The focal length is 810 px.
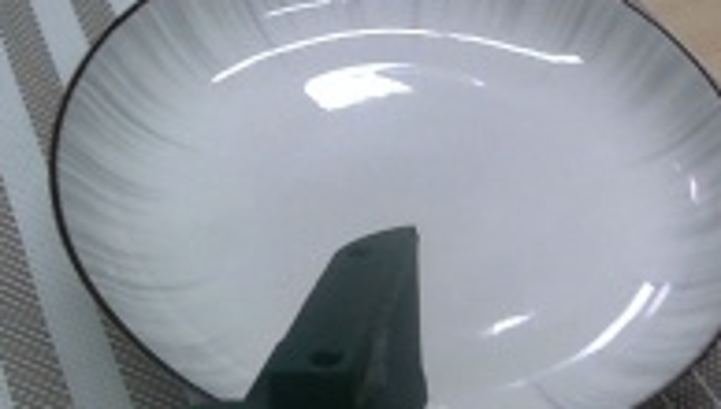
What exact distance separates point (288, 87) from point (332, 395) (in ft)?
0.643

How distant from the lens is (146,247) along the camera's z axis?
0.701 ft

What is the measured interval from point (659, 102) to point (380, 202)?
3.65 inches

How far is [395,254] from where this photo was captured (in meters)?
0.096

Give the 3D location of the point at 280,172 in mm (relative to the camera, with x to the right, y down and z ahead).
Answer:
(-22, -9, 245)

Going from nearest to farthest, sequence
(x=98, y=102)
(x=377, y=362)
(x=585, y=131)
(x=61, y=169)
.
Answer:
(x=377, y=362)
(x=61, y=169)
(x=98, y=102)
(x=585, y=131)

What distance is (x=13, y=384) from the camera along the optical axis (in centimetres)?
20.0

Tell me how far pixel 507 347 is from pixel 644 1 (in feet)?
0.577

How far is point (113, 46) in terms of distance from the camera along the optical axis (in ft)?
0.757

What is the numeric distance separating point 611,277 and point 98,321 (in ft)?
0.441

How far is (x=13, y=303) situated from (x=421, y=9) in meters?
0.149

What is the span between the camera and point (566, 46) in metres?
0.264

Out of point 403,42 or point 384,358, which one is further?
point 403,42

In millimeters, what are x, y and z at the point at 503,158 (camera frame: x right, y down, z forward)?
(45, -15, 251)

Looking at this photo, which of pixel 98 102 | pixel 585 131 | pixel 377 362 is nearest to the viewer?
pixel 377 362

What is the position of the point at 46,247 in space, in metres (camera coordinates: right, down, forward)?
(-0.079, 0.011, 0.225)

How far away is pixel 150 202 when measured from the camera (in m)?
0.223

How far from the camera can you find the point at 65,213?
193 mm

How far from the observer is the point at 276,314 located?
0.213 metres

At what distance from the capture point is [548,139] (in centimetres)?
25.4

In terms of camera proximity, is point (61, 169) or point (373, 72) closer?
point (61, 169)

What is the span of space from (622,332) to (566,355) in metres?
0.016

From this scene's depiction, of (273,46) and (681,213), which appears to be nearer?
(681,213)
